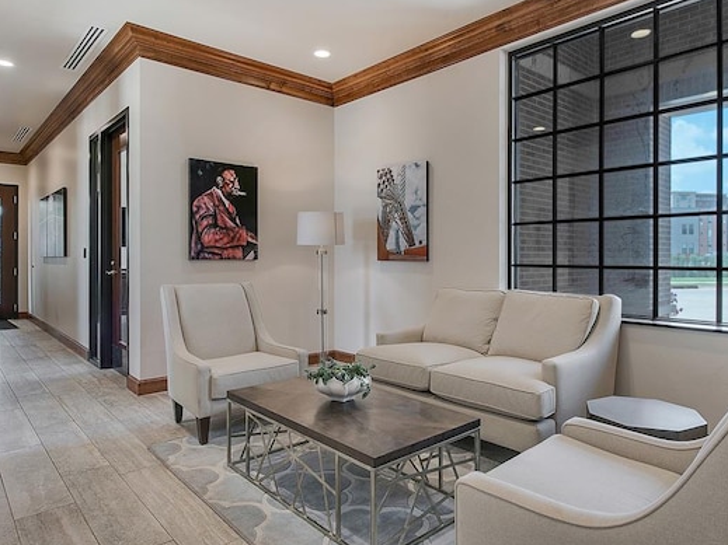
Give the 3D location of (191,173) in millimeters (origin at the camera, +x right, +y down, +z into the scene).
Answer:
(-1473, -854, 4444)

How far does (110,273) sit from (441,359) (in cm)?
359

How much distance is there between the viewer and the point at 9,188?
9014 millimetres

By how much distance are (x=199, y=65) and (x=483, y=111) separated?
8.09 feet

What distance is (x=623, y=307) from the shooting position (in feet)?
11.0

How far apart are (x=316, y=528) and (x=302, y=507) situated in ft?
0.59

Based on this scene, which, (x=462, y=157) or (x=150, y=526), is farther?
(x=462, y=157)

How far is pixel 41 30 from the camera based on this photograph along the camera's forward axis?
4100mm

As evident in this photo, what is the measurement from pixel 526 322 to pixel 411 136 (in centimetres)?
212

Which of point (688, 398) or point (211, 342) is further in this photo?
point (211, 342)

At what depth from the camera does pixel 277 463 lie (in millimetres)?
2864

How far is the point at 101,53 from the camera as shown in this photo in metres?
4.57

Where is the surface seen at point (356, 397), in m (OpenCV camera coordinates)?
(-0.03, 0.62, 2.57)

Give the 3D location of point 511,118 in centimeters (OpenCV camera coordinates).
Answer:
(113, -119, 392)

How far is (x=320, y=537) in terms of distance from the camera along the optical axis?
6.96 ft

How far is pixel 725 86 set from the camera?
2.88 meters

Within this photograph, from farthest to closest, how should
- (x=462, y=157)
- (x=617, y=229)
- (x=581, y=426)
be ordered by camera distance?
(x=462, y=157), (x=617, y=229), (x=581, y=426)

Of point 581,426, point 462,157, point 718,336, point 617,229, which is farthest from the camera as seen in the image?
point 462,157

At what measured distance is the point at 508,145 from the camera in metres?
3.92

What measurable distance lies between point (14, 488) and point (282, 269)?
290 cm

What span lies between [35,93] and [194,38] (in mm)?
2688

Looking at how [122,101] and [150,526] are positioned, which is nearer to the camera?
[150,526]

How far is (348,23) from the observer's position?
3.97m
